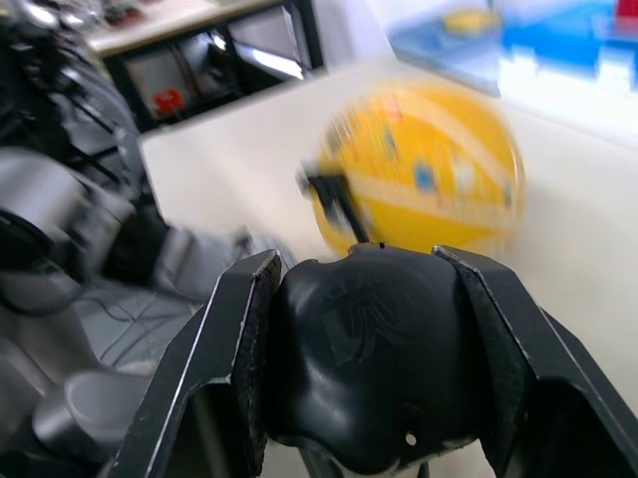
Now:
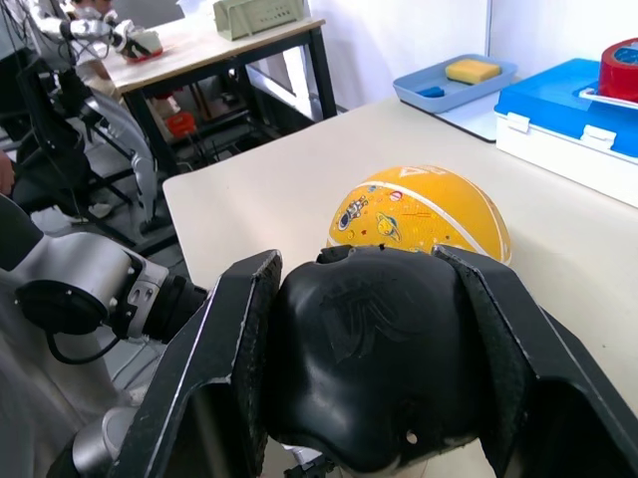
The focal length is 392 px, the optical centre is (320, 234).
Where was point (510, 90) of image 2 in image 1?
[515, 28]
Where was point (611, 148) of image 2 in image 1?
[631, 90]
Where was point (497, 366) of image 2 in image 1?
on the gripper
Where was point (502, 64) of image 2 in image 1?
[504, 13]
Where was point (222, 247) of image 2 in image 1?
[204, 205]
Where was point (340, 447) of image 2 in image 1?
on the gripper
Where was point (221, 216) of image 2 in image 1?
[204, 175]
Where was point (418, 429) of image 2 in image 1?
on the gripper
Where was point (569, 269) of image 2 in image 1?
[584, 216]
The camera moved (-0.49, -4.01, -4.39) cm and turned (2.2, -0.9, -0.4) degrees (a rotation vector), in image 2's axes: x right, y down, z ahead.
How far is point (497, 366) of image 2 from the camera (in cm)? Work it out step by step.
In image 1: it moves with the camera, so can't triangulate
Depth: about 6.5 cm
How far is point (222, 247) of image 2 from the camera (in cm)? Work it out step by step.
In image 1: (204, 205)
Lens distortion: small
Without the rotation = (204, 205) rotated by (-2.2, 0.9, 0.4) degrees = (211, 219)
Parallax in y = 219 - 247 = -28 px
Pixels from centre = 219 - 234 = -15 px
Depth = (focal length * move down - pixels from centre * move ahead) / parallax = (392 * (-4.01) - (-15) * (-4.39)) / (-28) = (-1571.92 - 65.85) / (-28) = -1637.77 / (-28) = 58.5 cm
